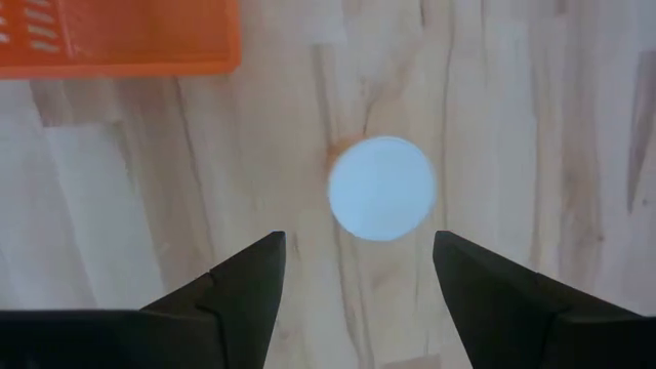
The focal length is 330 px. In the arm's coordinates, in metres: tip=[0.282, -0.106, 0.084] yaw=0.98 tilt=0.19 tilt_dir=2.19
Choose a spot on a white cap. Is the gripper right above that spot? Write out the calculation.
White cap: pixel (381, 180)
Spot straight below the gripper: (350, 218)
Error right in the image ≈ 0.013 m
Error up in the image ≈ 0.016 m
Image right, in the arm's axes = (cos(yaw), sin(yaw)) = (cos(0.98), sin(0.98)) = (0.557, 0.830)
Image up, in the arm's axes = (-sin(yaw), cos(yaw)) = (-0.830, 0.557)
Move = error right · image right + error up · image up = 0.013 · (0.557, 0.830) + 0.016 · (-0.830, 0.557) = (-0.006, 0.020) m
Goal = tip + move = (0.282, -0.106) + (-0.006, 0.020) = (0.276, -0.086) m
Length of the move = √((-0.006)² + 0.020²) = 0.021 m
Lined up (within 0.02 m)? 0.021 ≥ 0.02, so no
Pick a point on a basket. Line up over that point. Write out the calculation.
Basket: pixel (67, 37)
Spot straight below the gripper: (350, 218)
Error right in the image ≈ -0.143 m
Error up in the image ≈ 0.084 m
Image right, in the arm's axes = (cos(yaw), sin(yaw)) = (cos(0.98), sin(0.98)) = (0.557, 0.830)
Image up, in the arm's axes = (-sin(yaw), cos(yaw)) = (-0.830, 0.557)
Move = error right · image right + error up · image up = -0.143 · (0.557, 0.830) + 0.084 · (-0.830, 0.557) = (-0.149, -0.072) m
Goal = tip + move = (0.282, -0.106) + (-0.149, -0.072) = (0.133, -0.178) m
Length of the move = √((-0.149)² + (-0.072)²) = 0.165 m
Lined up before the move (within 0.02 m)? 0.165 ≥ 0.02, so no
